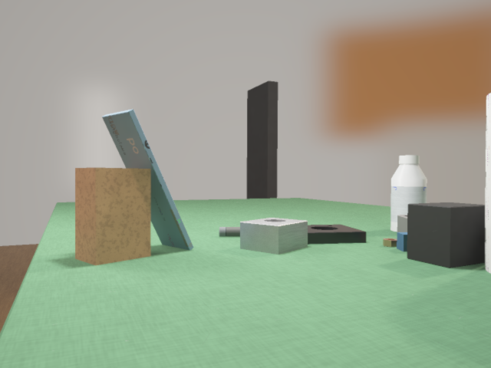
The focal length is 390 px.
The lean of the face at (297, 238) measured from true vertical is 0°.
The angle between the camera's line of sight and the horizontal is 1°.
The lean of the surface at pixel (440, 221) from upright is 0°.
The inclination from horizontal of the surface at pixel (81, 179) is 90°.
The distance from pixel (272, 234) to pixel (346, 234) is 4.9 inches.
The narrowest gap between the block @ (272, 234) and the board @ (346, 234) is 0.5 inches.
